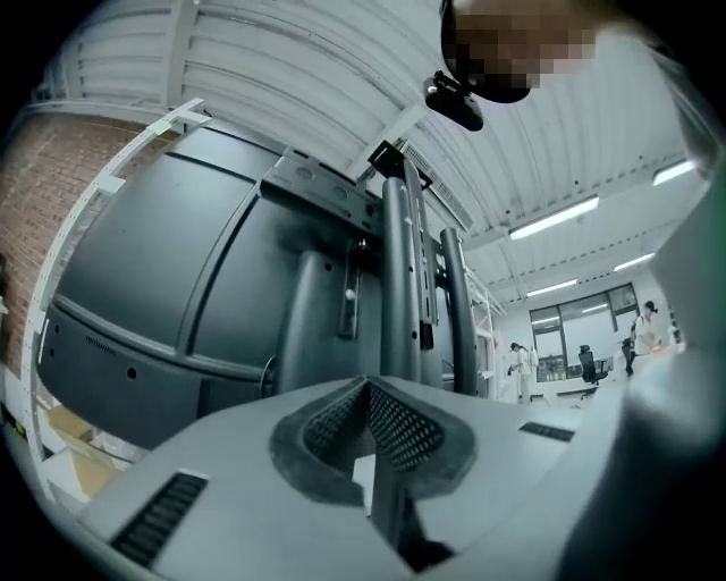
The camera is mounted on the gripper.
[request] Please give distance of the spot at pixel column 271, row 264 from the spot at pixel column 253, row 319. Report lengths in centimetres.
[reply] about 9.0 centimetres
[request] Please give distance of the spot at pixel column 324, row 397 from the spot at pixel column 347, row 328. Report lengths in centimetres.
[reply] about 17.3 centimetres
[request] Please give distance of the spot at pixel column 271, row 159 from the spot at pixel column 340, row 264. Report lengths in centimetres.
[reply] about 32.3 centimetres
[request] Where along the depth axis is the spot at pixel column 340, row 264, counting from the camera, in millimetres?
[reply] about 290 millimetres
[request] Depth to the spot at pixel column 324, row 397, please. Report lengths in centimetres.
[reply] about 8.2 centimetres
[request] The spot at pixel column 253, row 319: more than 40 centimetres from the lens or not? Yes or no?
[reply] no
